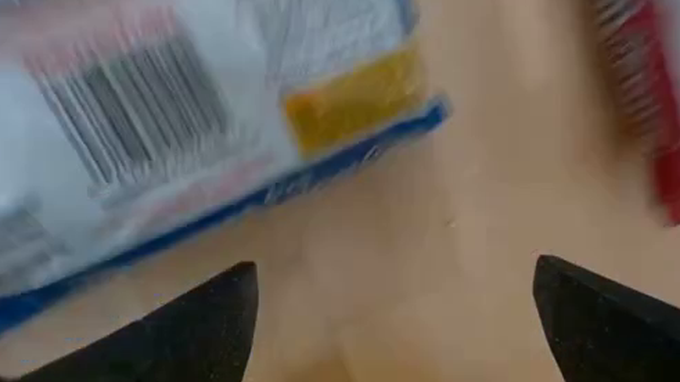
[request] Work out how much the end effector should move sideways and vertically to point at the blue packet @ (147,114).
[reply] To aim the arm at the blue packet @ (147,114), jog it 5.2 centimetres to the left and 4.1 centimetres up.
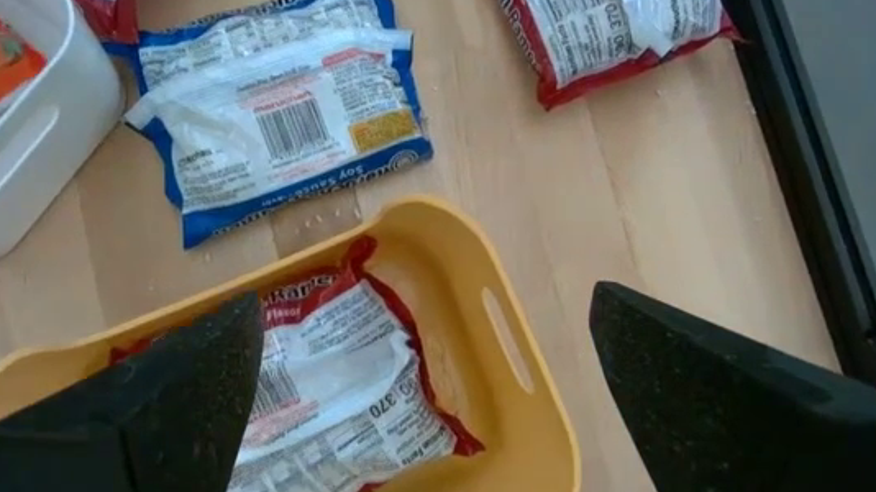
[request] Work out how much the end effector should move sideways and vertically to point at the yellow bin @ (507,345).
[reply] To aim the arm at the yellow bin, jog it 4.6 centimetres to the right and 7.1 centimetres down.
